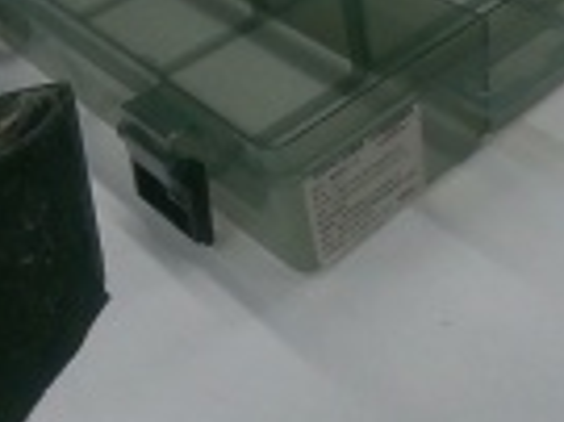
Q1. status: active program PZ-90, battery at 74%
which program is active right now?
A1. PZ-90

Q2. Measure how far the surface at (x=357, y=119) and the box near (x=286, y=6) are from each other.
A2. about 9.8 cm

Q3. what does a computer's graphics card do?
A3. it handles the work of drawing images and video for the screen.

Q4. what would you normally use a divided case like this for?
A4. storing and sorting small parts

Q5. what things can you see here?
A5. a see-through greenish box with a dark latch and a printed label, a dark object at the left, and a white surface under them.

Q6. distance camera the surface at (x=495, y=215)
A6. about 21.9 cm

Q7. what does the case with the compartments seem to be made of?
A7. clear tinted plastic

Q8. Could you estimate how far the box near (x=286, y=6) is from the camera?
A8. about 28.3 cm

Q9. If I'm looking through this camera, how far away is the surface at (x=465, y=215)?
A9. about 22.1 cm

